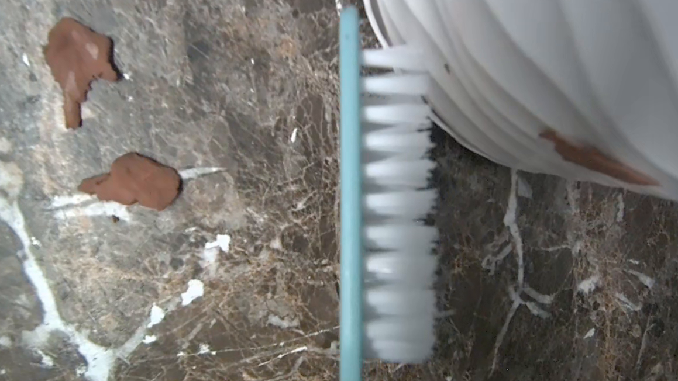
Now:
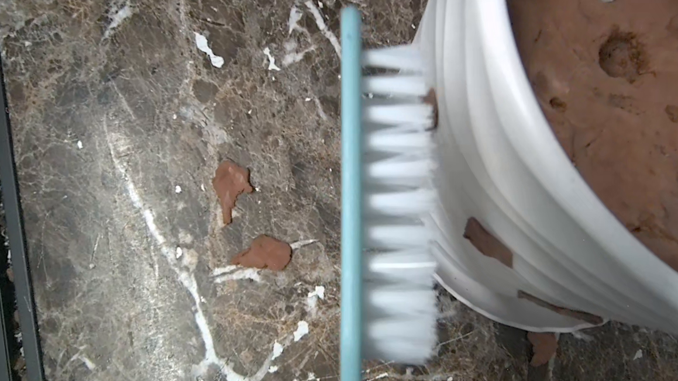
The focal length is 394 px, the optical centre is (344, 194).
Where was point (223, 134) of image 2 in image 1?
out of view
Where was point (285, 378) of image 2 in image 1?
[167, 350]
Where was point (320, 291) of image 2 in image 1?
[224, 241]
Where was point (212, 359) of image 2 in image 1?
[54, 325]
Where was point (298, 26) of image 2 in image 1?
out of view
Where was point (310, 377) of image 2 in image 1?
[203, 349]
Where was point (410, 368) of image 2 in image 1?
[336, 341]
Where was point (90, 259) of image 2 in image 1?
out of view
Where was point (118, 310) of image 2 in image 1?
out of view
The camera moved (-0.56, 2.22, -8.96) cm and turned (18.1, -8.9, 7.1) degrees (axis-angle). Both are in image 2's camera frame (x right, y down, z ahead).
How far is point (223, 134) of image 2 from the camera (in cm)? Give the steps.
Same point in image 1: out of view, so can't triangulate
Depth by eye ≈ 27.8 cm
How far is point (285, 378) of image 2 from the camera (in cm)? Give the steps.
Same point in image 1: (167, 350)
Lens distortion: small, but non-square pixels can throw off triangulation
Depth by eye ≈ 25.4 cm
